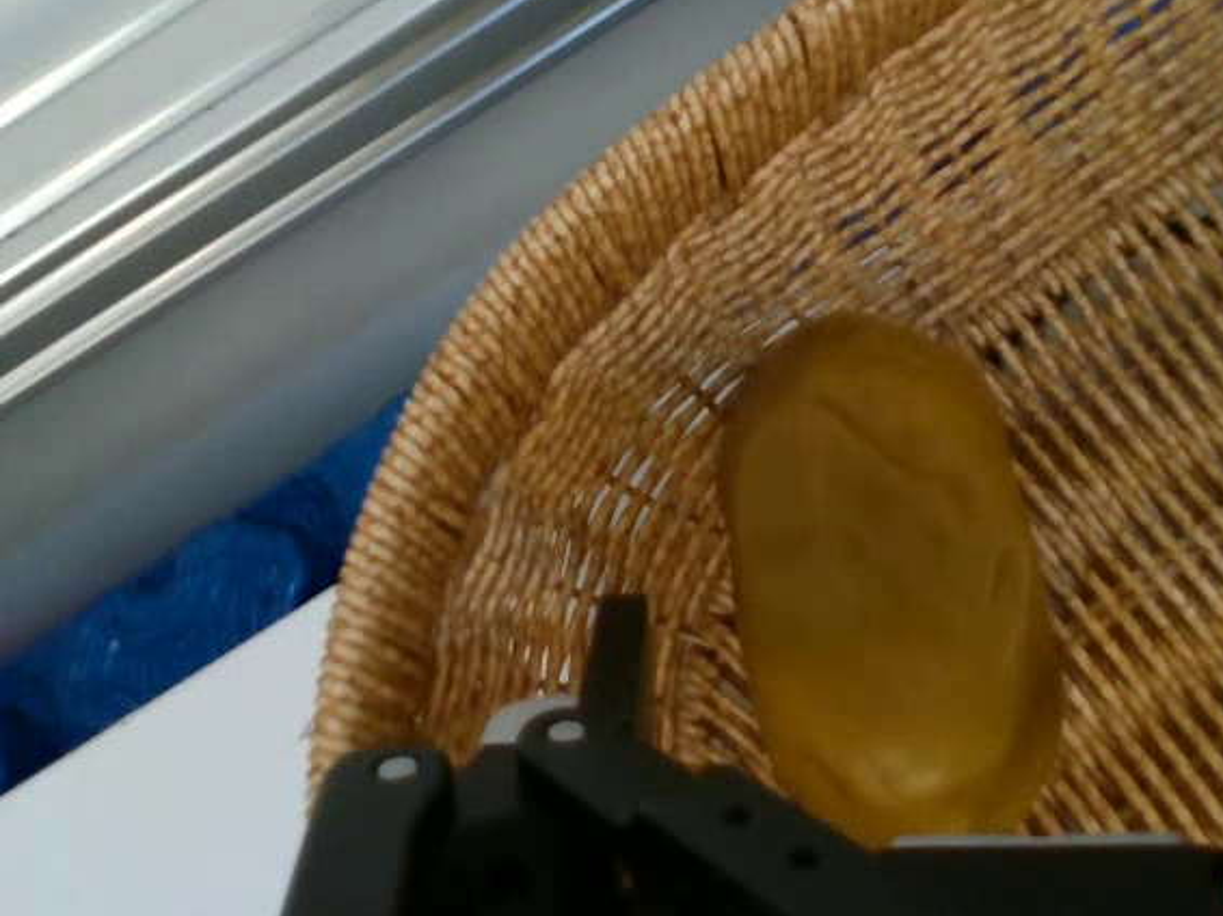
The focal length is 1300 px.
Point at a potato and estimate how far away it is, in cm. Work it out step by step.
Position in the image: (891, 577)
Edges: (736, 604), (1039, 553)
Apparent size = √((1039 - 736)² + (604 - 553)²) = 307 px
Physical size ≈ 5.0 cm
Distance from the camera = focal length · physical size / apparent size = 1300 · 5.0 / 307 = 21.2 cm
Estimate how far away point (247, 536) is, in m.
0.541
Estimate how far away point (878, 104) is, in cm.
23.1
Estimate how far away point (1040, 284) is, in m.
0.259
